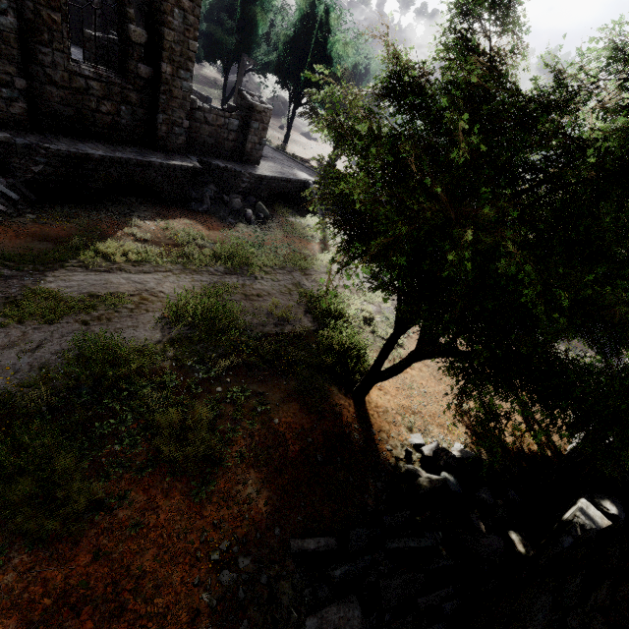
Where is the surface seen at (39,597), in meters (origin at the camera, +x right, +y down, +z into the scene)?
(-2.92, 3.01, 3.35)

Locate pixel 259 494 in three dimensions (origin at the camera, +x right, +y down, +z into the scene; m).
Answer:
(-0.88, 2.91, 5.07)

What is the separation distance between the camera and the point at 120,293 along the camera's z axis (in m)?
7.47

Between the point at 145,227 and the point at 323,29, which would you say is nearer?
the point at 145,227

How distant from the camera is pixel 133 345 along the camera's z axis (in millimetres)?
6250

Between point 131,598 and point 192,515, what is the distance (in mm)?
1016

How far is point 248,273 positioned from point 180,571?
7995 millimetres

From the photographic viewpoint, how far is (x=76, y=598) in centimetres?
344

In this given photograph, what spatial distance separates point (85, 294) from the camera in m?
7.05

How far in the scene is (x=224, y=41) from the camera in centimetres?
2705

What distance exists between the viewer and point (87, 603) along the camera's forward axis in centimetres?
345

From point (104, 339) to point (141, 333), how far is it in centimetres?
87

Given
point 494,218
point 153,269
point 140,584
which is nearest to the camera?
point 494,218

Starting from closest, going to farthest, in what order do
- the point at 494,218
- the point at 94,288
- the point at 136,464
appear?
the point at 494,218, the point at 136,464, the point at 94,288

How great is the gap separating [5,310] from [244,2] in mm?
34408

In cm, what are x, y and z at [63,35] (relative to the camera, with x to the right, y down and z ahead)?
(-748, -830, 937)

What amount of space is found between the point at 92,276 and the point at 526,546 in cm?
1038

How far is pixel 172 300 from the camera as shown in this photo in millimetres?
8039

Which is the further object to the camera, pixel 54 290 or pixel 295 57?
pixel 295 57

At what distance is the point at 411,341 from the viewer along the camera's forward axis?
444 inches

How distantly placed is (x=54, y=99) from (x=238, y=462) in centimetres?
1260

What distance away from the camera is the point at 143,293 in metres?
7.81

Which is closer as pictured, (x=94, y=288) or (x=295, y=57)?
(x=94, y=288)
